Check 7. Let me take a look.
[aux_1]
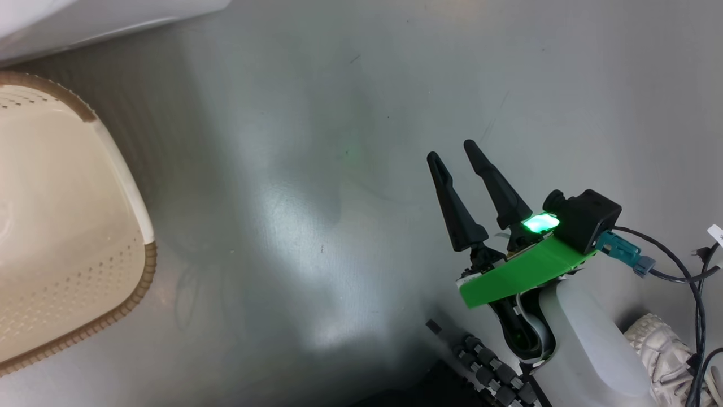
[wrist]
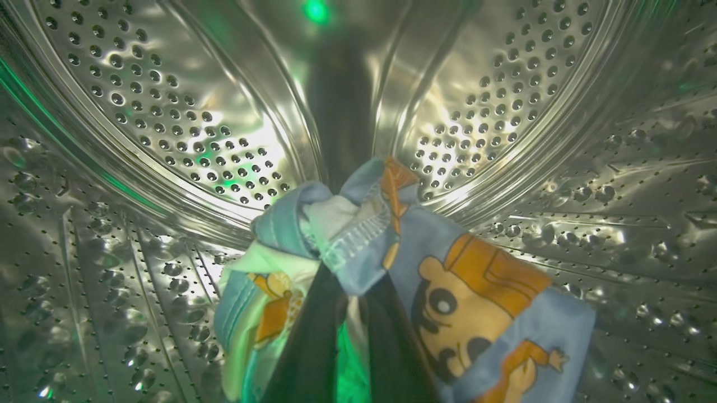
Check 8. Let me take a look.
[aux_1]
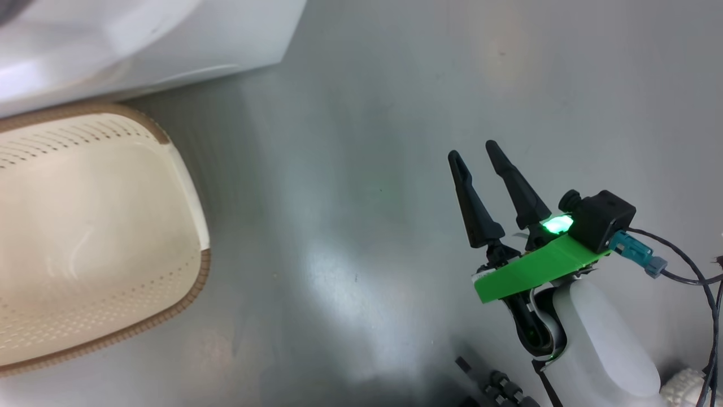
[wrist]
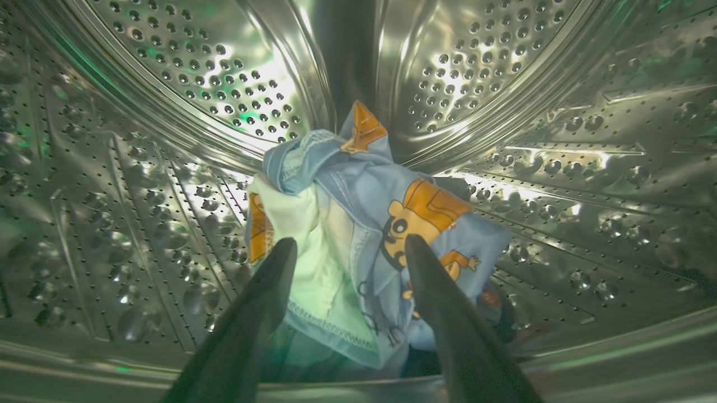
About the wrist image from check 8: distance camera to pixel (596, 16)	21.2 cm
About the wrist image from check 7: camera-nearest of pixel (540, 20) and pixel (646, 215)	pixel (646, 215)
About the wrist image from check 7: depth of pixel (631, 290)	17.2 cm
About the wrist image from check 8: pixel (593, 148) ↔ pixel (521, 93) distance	8.6 cm
